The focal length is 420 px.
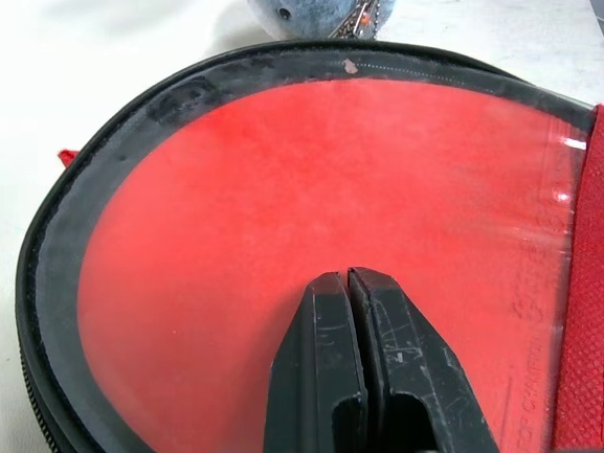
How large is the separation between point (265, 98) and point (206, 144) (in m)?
0.032

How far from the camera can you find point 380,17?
0.618ft

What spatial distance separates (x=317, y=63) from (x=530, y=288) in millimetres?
116

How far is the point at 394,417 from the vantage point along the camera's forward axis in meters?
0.059

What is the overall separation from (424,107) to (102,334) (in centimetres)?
12.6

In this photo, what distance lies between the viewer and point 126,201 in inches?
5.09

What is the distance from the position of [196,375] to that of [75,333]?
0.111 feet

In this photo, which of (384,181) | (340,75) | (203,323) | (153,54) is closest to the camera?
(203,323)

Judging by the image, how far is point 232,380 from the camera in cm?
9.3

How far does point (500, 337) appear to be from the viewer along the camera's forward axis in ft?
0.310

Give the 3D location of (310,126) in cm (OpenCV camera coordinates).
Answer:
(0.3, -3.6, 14.8)

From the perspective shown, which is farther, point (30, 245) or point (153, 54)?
point (153, 54)

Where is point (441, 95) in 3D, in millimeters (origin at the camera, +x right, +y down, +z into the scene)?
(51, -48, 151)

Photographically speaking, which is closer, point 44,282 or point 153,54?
point 44,282

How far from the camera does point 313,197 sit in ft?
0.417

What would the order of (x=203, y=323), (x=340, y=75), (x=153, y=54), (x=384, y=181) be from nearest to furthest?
(x=203, y=323)
(x=384, y=181)
(x=340, y=75)
(x=153, y=54)

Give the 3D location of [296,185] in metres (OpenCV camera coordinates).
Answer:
(-0.002, -0.013, 0.130)

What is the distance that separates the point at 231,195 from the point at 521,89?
0.361 feet

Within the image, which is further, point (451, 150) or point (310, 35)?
point (310, 35)

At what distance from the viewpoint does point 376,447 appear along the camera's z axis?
0.062m

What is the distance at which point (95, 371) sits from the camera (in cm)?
9.6

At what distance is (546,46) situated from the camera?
18.6 cm

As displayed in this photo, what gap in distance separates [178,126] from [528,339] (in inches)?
5.07
